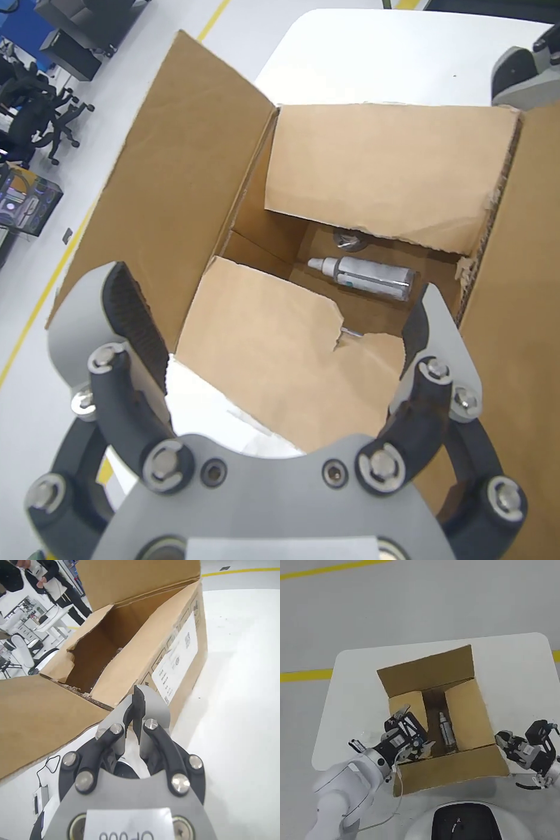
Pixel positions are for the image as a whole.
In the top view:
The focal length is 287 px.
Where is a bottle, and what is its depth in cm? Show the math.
Location: (366, 277)
Edges: (357, 289), (363, 260)
Apparent span = sqrt((363 - 357)**2 + (289 - 260)**2) = 30 px
Physical span ~ 3.4 cm
Depth = focal length * physical span / apparent span = 287 * 3.4 / 30 = 32.5 cm
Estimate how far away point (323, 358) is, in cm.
22.9
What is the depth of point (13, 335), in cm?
221.2
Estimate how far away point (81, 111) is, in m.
2.647
